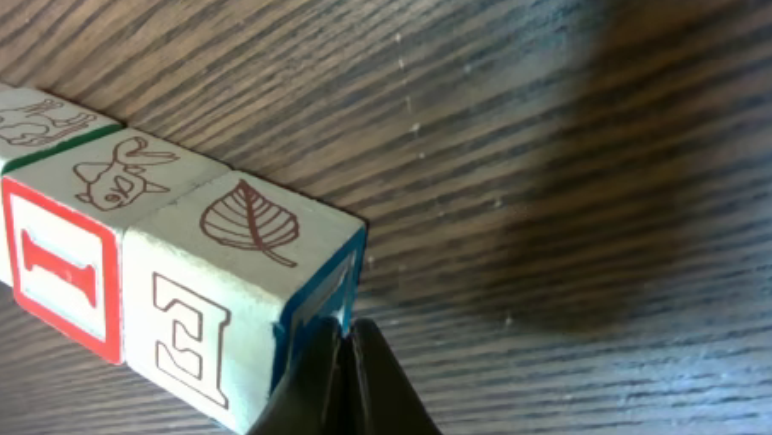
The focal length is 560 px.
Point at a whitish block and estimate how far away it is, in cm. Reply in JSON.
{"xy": [244, 258], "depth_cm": 8.6}
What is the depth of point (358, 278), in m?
0.107
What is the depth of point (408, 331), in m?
0.106
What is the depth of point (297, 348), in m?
0.085
